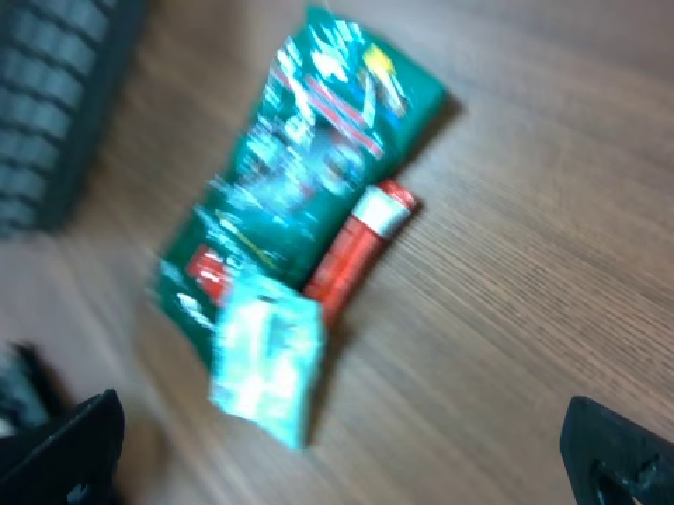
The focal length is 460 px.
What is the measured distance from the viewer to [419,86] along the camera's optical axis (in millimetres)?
291

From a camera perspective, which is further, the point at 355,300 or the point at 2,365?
the point at 2,365

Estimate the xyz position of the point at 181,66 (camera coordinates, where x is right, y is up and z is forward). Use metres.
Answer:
(-0.152, 0.183, 0.447)

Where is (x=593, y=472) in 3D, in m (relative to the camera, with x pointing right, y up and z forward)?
(0.047, -0.041, 0.083)

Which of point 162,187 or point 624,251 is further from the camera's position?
point 162,187

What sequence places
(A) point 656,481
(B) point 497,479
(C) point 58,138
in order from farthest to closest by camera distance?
1. (C) point 58,138
2. (B) point 497,479
3. (A) point 656,481

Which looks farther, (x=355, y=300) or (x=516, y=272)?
(x=355, y=300)

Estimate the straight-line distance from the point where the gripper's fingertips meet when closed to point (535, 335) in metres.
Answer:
0.199

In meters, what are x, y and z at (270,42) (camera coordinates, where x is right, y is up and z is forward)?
(-0.057, 0.180, 0.388)

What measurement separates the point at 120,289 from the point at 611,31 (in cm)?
46.1

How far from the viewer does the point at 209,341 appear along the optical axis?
14.77 inches

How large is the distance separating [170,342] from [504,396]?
29.3 centimetres

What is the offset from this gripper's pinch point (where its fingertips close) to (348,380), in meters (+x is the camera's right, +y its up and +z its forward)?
(0.007, -0.055, 0.223)

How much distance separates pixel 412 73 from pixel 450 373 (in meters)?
0.194

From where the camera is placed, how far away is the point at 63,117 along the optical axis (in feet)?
1.565

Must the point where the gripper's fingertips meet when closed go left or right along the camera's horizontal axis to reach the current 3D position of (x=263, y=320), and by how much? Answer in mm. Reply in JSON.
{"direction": "left", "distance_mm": 49}

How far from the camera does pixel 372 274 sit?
316 millimetres

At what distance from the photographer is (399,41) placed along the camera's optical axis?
0.322 meters

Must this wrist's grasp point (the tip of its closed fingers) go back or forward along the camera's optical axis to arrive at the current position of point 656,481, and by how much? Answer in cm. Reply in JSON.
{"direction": "back", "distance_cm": 2.8}

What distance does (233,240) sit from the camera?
36.0 cm

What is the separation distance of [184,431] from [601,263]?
350 millimetres

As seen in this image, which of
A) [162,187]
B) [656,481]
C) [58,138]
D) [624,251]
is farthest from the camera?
[58,138]

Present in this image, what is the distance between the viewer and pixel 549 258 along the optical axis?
10.16 inches

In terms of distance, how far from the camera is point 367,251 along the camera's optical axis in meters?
0.308

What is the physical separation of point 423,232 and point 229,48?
0.848 ft

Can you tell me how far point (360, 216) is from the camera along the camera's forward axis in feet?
1.021

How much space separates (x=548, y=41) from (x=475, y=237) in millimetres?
125
